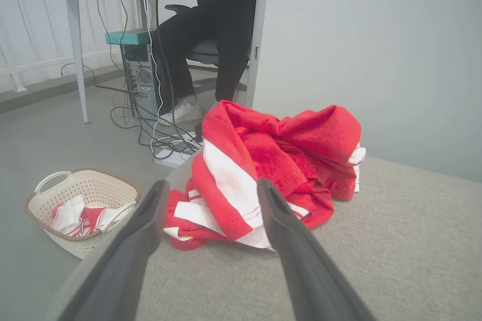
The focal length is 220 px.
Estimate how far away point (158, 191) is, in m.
0.095
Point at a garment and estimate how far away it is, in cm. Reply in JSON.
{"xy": [270, 165], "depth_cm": 25.5}
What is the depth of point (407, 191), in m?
0.318
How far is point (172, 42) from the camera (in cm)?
106.5
